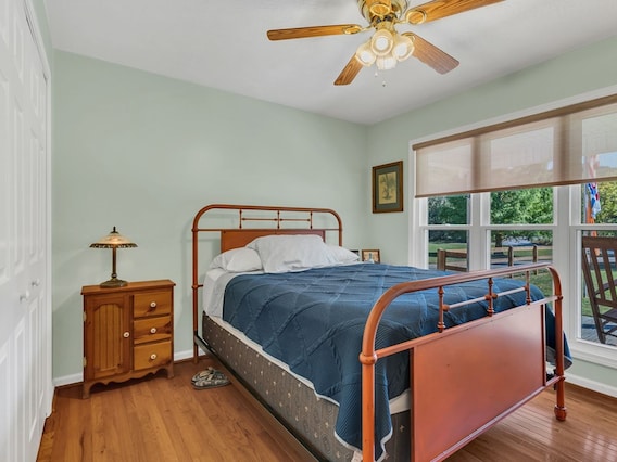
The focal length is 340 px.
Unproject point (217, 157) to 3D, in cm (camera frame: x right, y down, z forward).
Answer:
(-86, -70, 329)

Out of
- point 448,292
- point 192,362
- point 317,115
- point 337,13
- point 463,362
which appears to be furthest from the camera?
point 317,115

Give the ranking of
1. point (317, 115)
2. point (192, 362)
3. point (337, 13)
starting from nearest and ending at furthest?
1. point (337, 13)
2. point (192, 362)
3. point (317, 115)

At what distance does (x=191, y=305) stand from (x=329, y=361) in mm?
2088

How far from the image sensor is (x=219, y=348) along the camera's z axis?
2679mm

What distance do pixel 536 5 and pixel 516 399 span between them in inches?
89.0

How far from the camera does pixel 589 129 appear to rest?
244 cm

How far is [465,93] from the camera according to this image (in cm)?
322

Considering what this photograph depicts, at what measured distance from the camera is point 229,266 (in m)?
2.81

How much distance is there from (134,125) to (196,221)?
933mm

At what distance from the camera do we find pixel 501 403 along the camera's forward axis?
5.43 ft

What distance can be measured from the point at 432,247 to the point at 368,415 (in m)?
2.86

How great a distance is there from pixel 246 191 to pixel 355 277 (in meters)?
1.53

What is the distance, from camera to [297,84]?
3.16m

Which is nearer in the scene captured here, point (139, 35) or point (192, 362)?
point (139, 35)

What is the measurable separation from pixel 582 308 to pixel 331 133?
2.96m

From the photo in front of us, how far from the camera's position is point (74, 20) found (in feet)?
7.47

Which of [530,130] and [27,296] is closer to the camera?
[27,296]

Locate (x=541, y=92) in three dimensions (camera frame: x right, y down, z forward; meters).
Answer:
(1.86, -1.11, 2.67)

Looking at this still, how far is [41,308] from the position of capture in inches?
79.6

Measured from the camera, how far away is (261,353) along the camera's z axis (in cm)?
204

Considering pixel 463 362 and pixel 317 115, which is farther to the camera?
pixel 317 115

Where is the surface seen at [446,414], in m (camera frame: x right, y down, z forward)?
(0.57, 0.76, 1.39)
